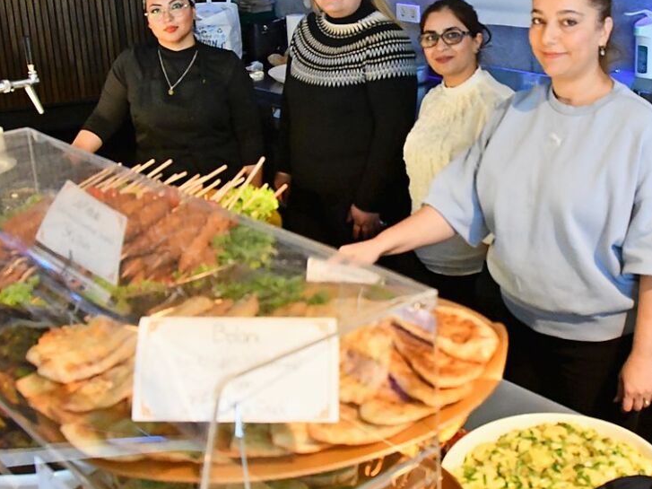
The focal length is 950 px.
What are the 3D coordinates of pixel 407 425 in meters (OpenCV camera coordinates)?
(0.11, 0.25, 1.33)

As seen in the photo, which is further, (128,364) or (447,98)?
(447,98)

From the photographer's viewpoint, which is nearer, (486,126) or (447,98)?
(486,126)

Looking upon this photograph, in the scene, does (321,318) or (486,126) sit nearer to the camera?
(321,318)

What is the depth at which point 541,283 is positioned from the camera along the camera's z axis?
8.17 feet

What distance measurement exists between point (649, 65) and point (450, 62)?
1050 millimetres

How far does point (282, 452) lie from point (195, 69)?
2.82 meters

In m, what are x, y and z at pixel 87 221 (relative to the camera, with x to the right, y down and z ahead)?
(-0.42, -0.04, 1.67)

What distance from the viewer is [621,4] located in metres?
3.93

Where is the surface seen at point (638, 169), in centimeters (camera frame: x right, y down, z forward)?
(75, -18, 230)

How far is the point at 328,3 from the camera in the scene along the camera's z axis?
3.59 metres

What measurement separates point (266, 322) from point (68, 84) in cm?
592

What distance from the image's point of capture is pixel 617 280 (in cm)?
245

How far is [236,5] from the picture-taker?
18.4ft

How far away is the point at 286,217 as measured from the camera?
4.13 m

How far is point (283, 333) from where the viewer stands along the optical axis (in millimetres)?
1290

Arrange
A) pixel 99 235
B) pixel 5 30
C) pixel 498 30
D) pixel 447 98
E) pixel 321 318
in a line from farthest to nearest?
pixel 5 30, pixel 498 30, pixel 447 98, pixel 99 235, pixel 321 318

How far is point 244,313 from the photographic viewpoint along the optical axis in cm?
140

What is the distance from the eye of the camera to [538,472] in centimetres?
162

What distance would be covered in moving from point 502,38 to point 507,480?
10.7 feet

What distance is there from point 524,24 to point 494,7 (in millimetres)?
197

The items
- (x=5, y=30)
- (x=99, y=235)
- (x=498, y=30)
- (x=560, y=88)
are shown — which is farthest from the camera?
(x=5, y=30)

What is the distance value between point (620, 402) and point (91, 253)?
1.61m
